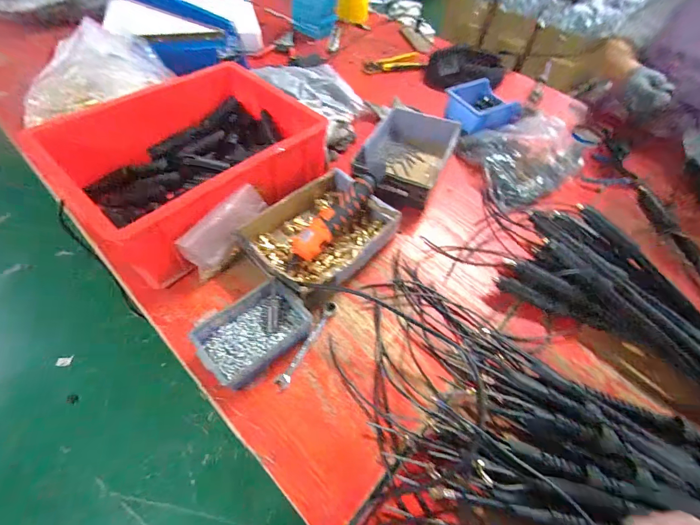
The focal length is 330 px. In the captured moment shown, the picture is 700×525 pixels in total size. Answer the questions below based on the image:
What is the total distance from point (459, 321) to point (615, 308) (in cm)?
24.2

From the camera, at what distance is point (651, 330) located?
1.634 ft

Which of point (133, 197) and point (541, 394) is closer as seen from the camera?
point (541, 394)

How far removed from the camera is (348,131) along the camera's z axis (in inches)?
31.63

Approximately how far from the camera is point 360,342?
0.509 metres

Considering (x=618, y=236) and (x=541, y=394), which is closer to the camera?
(x=541, y=394)

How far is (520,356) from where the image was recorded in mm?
485

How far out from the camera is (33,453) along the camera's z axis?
1101 millimetres

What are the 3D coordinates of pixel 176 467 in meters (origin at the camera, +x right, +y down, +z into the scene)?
(-0.573, 0.675, 1.089)

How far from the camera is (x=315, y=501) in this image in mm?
393

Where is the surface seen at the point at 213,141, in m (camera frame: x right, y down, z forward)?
(-0.279, -0.248, 0.678)

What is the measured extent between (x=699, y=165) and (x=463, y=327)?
715 mm

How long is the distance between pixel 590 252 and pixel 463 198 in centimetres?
25.8

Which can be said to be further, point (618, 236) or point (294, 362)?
point (618, 236)

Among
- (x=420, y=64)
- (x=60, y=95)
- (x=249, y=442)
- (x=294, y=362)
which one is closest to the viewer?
(x=249, y=442)

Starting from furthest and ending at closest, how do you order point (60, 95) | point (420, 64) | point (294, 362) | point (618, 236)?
point (420, 64) > point (60, 95) > point (618, 236) > point (294, 362)

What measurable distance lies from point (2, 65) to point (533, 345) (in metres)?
1.487

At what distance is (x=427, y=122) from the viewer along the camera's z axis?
0.767m

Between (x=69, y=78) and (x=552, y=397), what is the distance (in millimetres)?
1108

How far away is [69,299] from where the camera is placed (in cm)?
169.9

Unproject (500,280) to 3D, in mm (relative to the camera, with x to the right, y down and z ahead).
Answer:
(253, 30, 557)

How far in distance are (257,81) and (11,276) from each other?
1624 mm

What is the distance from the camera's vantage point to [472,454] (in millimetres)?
396
